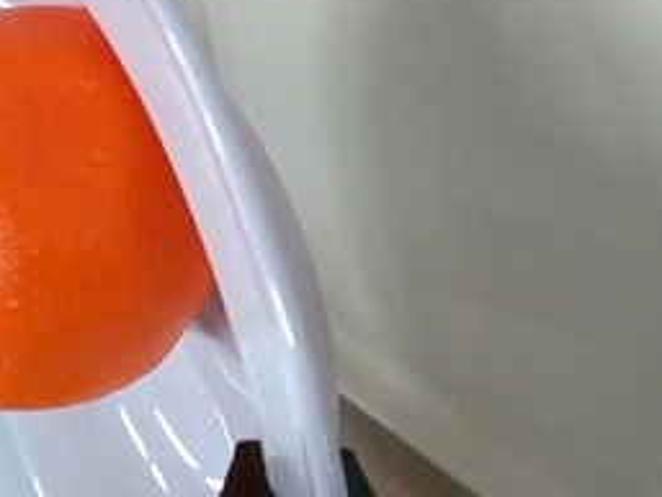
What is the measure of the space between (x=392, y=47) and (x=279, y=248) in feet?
0.510

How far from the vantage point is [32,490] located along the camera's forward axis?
0.285 meters

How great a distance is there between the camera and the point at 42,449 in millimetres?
283

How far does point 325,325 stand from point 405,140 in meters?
0.156

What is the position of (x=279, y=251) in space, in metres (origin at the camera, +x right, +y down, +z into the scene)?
(-0.006, 0.000, 0.117)

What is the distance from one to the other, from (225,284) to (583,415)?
0.481ft

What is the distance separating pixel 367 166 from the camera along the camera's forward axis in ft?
0.967

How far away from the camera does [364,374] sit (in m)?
0.346

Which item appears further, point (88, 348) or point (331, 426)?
point (88, 348)

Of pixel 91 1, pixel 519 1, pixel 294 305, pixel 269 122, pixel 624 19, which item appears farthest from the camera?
pixel 269 122

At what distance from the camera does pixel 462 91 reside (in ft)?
0.796

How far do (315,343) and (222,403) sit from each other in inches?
4.54

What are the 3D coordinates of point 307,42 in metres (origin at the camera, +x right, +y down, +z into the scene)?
(-0.007, -0.063, 0.300)

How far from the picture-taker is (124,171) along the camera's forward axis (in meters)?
0.161

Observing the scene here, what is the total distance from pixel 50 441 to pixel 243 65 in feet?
0.453

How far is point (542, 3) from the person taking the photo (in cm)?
20.7

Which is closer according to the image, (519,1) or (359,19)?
(519,1)

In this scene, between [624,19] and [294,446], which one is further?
[624,19]

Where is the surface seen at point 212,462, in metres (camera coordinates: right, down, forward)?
(-0.028, 0.050, 0.247)

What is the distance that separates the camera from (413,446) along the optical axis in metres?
0.332

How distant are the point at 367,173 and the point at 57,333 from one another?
14.9 centimetres

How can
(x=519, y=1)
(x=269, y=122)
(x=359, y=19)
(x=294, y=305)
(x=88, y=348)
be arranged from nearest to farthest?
(x=294, y=305), (x=88, y=348), (x=519, y=1), (x=359, y=19), (x=269, y=122)

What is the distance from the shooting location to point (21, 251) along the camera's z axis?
0.156 meters
